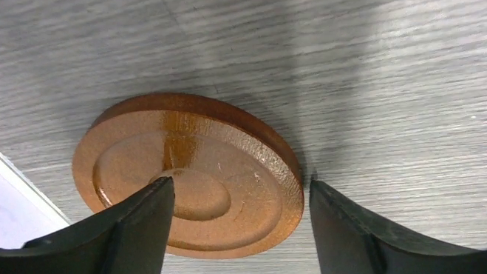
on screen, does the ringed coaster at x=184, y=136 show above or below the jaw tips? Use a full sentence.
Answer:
The ringed coaster at x=184, y=136 appears above the jaw tips in the frame.
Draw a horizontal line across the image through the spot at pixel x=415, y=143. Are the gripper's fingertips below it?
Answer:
Yes.
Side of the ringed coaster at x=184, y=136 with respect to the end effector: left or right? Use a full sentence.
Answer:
Compared with the jaws, the ringed coaster is off to the left.
